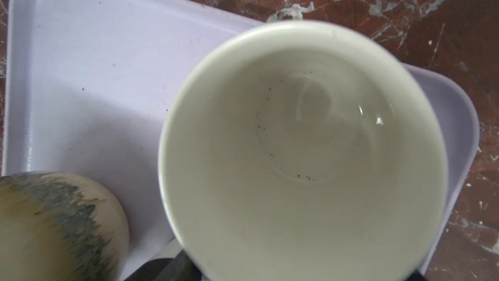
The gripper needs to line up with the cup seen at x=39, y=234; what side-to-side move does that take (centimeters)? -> Should be 12.4 cm left.
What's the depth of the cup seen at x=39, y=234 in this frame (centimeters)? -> Its depth is about 12.4 cm.
